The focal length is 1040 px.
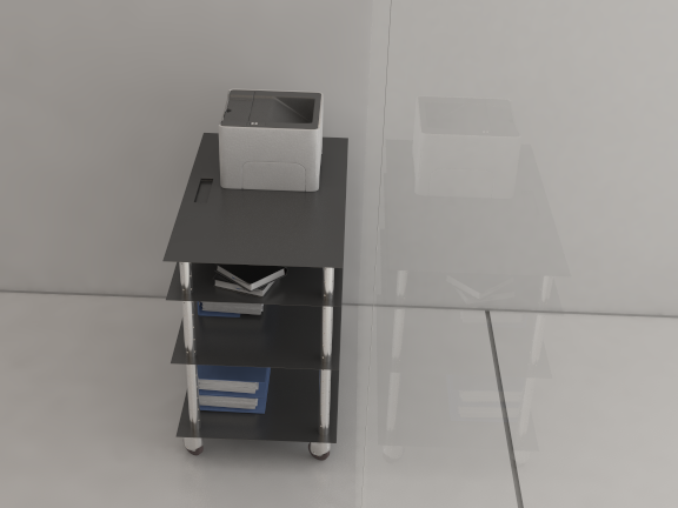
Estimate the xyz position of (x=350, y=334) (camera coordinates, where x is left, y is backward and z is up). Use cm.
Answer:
(-5, -445, -35)

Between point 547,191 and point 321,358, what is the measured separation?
315cm

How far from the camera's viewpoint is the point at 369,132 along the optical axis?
375cm

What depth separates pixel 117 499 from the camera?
3548mm

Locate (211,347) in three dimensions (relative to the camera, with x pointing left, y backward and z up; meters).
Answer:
(0.44, -3.56, -0.32)

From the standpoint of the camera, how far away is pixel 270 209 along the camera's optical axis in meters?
3.59

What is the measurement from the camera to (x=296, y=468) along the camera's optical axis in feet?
12.2

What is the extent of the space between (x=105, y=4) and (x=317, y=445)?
184 cm

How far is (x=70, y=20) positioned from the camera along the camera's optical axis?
159 inches

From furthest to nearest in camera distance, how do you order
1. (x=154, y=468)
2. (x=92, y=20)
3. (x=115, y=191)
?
(x=115, y=191) > (x=92, y=20) > (x=154, y=468)

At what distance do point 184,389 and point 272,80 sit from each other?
49.7 inches

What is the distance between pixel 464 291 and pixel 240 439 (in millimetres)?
3114

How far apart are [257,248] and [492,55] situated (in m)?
2.84

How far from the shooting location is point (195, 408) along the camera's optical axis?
11.9ft

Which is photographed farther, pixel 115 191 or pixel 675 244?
pixel 115 191

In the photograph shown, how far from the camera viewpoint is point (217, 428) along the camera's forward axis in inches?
145

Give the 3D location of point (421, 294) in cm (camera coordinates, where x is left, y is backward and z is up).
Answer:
(-8, -95, -4)

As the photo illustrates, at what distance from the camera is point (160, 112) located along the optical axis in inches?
166

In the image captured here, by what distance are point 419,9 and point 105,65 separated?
10.4 ft

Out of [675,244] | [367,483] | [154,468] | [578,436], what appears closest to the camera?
[675,244]

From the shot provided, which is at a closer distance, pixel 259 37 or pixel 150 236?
pixel 259 37

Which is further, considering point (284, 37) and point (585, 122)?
point (284, 37)

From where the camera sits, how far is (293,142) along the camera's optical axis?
3622 mm
